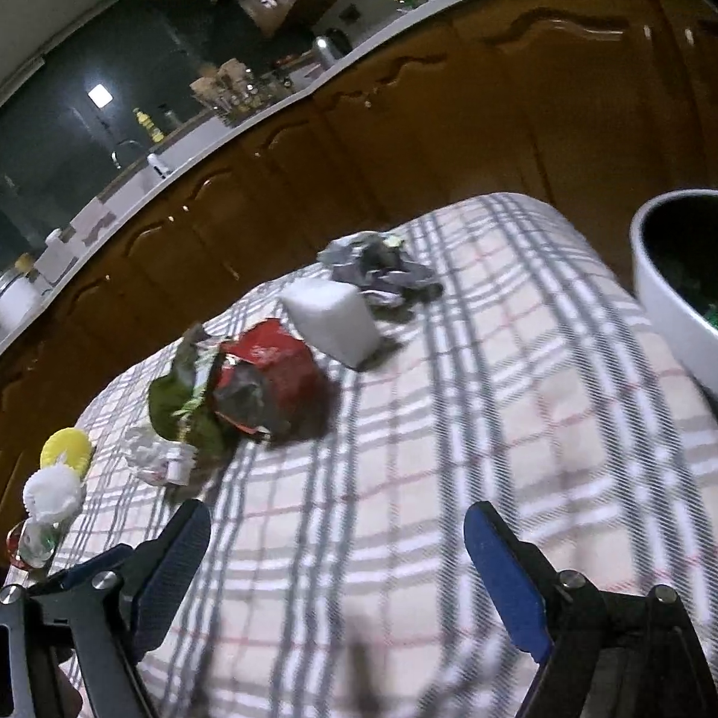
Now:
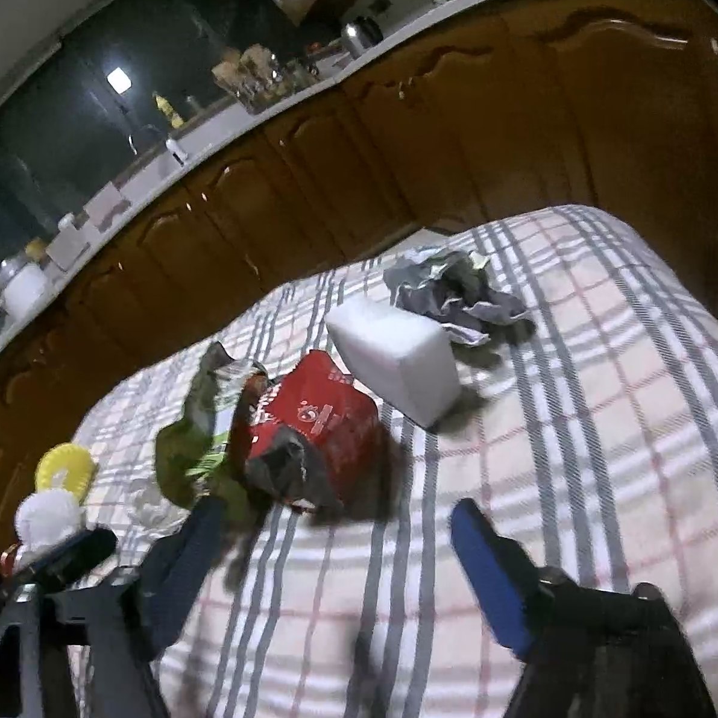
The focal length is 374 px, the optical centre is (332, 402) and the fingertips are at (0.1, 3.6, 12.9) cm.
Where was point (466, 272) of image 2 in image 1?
[383, 250]
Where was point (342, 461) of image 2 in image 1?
[287, 390]
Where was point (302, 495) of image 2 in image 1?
[259, 422]
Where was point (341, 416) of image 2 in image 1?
[283, 354]
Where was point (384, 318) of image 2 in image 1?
[318, 287]
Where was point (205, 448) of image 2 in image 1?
[187, 397]
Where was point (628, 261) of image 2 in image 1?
[525, 228]
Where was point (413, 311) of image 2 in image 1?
[342, 282]
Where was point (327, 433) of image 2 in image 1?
[272, 364]
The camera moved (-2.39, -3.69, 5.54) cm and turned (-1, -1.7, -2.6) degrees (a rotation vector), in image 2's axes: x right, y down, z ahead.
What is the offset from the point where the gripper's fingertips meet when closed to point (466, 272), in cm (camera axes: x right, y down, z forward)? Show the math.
In image 1: (383, 250)
Lens distortion: too large to triangulate
Estimated depth ≈ 17.7 cm
Right of the camera ≈ 7.0 cm
Down from the camera ≈ -6.8 cm
From the fingertips = (right, down, depth) − fingertips = (7.0, -6.8, 17.7) − (0.1, 3.6, 12.9) = (6.9, -10.4, 4.8) cm
Between the fingers? no
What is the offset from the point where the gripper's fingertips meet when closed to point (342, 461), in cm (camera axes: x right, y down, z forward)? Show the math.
In image 1: (287, 390)
Lens distortion: small
Without the rotation = (287, 390) rotated by (1, 1.7, 2.6) degrees = (299, 382)
Parallax in y = 382 − 461 = -79 px
Pixels from centre = 382 − 402 = -20 px
Depth = (focal length × move down − pixels from centre × move ahead) / parallax = (374 × (-3.69) − (-20) × 5.54) / (-79) = (-1380.06 − (-110.8)) / (-79) = -1269.26 / (-79) = 16.1 cm
Right of the camera = (x − centre x) × depth / focal length = (342 − 332) × 16.1 / 374 = 0.4 cm
Down from the camera = (y − centre y) × depth / focal length = (461 − 402) × 16.1 / 374 = 2.5 cm
From the fingertips = (right, down, depth) − fingertips = (0.4, 2.5, 16.1) − (0.1, 3.6, 12.9) = (0.3, -1.1, 3.2) cm
Between the fingers? no
